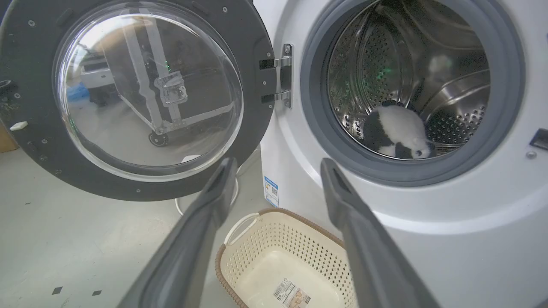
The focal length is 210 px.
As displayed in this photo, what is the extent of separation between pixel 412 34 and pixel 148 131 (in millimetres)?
704

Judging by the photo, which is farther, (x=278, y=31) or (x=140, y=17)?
(x=278, y=31)

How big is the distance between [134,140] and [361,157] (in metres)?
0.45

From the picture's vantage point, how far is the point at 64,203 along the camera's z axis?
0.84 m

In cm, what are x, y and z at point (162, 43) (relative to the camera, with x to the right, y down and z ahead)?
(-16.4, -16.4, 31.1)

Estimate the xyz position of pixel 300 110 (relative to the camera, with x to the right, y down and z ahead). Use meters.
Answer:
(0.067, -0.099, 0.492)

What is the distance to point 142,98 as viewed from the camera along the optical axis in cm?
33.7

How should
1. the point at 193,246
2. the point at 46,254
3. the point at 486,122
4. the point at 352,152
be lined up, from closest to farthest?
1. the point at 193,246
2. the point at 486,122
3. the point at 352,152
4. the point at 46,254

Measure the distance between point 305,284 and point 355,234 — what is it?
22.61 inches

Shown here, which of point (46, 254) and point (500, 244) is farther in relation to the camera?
point (46, 254)

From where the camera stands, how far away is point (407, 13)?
0.54 metres

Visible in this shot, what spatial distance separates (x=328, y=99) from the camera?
50.2 centimetres

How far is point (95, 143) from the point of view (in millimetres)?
345

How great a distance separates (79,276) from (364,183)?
2.703 feet

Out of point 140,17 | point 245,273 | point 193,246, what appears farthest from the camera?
point 245,273

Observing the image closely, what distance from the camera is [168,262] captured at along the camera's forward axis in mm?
59

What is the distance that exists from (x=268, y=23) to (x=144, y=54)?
0.26 m

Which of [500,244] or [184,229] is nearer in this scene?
[184,229]

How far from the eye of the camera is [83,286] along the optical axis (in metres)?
0.55

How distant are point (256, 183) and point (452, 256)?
2.238 feet

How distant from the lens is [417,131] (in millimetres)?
525

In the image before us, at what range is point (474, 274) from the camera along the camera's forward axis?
0.998ft

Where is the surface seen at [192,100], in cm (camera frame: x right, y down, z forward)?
(-13.6, -8.8, 35.9)
